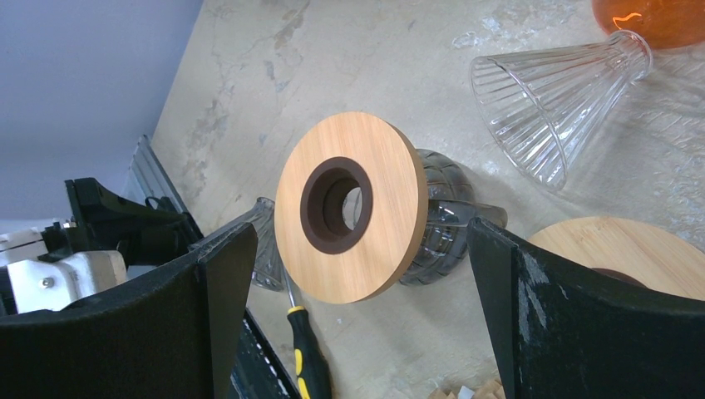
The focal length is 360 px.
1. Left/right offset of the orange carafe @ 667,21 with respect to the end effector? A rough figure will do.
0.17 meters to the right, approximately.
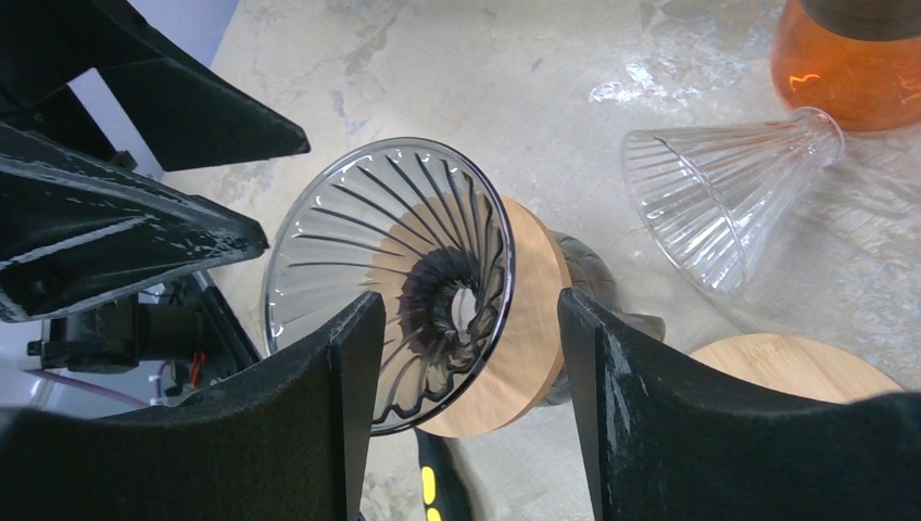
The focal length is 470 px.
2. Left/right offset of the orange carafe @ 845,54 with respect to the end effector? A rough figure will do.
0.15 meters to the right, approximately.
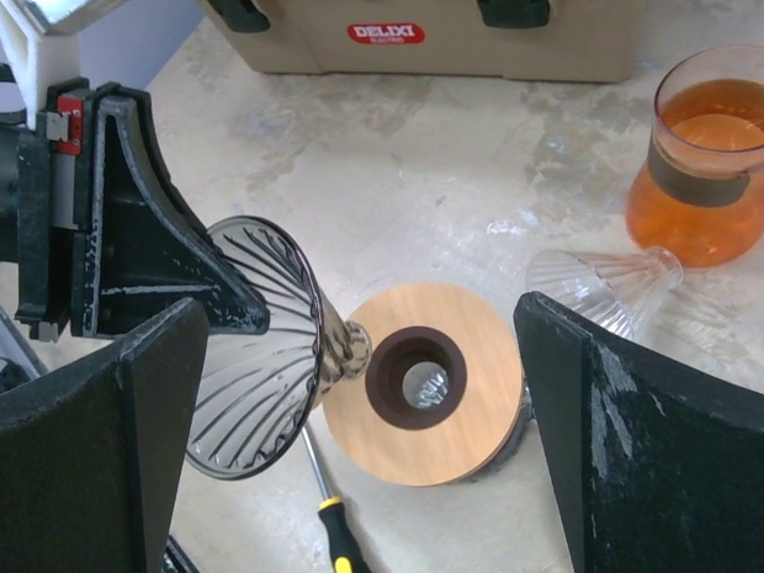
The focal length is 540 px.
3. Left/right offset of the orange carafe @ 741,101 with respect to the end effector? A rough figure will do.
0.23 meters to the right, approximately.
